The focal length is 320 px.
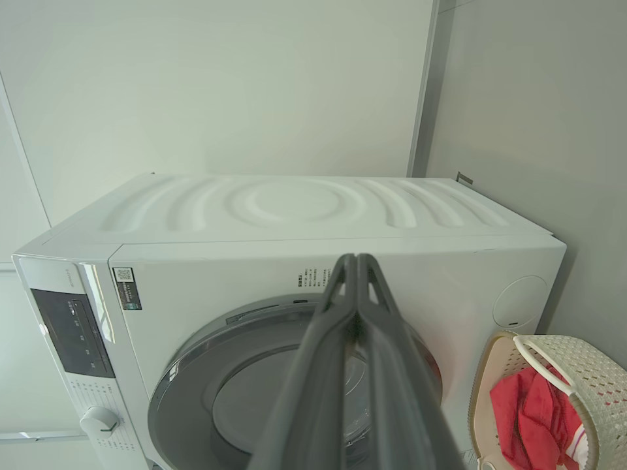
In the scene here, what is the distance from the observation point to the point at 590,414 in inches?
11.93

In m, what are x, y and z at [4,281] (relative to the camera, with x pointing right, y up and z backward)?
(-0.844, -0.127, -0.912)

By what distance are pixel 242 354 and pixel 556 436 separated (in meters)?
0.464

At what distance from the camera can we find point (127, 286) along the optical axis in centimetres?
41.3

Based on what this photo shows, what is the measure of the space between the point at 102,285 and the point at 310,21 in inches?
29.45

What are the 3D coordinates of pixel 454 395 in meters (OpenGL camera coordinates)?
(0.247, -0.284, -0.521)

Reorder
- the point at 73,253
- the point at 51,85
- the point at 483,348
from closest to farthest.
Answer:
the point at 73,253 < the point at 483,348 < the point at 51,85

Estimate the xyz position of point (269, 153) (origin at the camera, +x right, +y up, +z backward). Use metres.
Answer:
(-0.122, 0.229, -0.936)

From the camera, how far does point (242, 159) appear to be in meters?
0.936

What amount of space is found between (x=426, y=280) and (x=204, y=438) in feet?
1.447

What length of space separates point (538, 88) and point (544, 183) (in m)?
0.184

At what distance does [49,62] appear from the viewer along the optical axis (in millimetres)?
807

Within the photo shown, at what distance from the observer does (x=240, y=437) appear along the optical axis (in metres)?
0.553

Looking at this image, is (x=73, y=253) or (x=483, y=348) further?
(x=483, y=348)

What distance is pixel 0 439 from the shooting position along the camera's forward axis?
109.3cm

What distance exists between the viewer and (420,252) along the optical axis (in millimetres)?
423

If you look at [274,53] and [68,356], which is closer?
[68,356]

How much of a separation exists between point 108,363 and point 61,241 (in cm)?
17.6

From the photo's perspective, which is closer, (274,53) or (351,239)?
(351,239)

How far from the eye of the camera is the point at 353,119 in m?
0.907

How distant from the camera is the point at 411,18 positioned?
812 mm

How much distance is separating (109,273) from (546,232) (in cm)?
63.8

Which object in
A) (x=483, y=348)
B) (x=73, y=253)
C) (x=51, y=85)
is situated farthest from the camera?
(x=51, y=85)
